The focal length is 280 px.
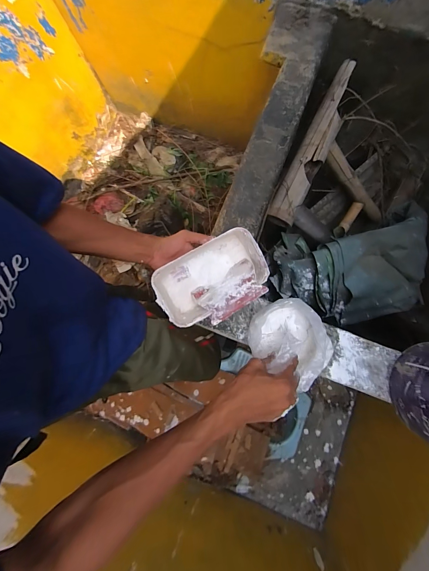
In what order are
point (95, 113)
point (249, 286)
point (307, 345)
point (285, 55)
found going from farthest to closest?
point (95, 113), point (285, 55), point (307, 345), point (249, 286)

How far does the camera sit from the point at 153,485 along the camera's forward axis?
36.5cm

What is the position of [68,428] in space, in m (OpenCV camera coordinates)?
(-0.549, 0.523, 1.167)

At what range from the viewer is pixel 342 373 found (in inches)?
21.60

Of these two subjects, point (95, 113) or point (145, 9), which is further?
point (95, 113)

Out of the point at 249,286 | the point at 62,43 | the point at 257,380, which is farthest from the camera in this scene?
the point at 62,43

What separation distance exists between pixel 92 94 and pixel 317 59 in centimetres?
114.2

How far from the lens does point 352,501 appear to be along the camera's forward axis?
1.179 metres

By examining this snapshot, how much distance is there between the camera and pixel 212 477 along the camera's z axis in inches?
49.40

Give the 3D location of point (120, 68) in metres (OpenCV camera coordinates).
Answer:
(-0.418, -0.974, 1.145)

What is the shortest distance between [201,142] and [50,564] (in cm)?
151.4

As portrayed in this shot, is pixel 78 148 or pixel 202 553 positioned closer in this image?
pixel 202 553

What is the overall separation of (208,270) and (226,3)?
791 mm

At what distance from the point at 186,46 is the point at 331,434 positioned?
1604 millimetres

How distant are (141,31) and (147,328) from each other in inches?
41.83

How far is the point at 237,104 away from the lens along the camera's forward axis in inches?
43.79

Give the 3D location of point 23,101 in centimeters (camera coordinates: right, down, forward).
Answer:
(-73.3, -71.4, 102.0)

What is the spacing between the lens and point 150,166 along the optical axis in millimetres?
1366

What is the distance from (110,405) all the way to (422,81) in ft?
5.429

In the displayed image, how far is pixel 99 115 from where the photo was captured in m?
1.382

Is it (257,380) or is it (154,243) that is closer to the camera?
(257,380)

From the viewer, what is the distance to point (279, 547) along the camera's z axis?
1.044m

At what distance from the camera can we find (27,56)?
0.934 meters
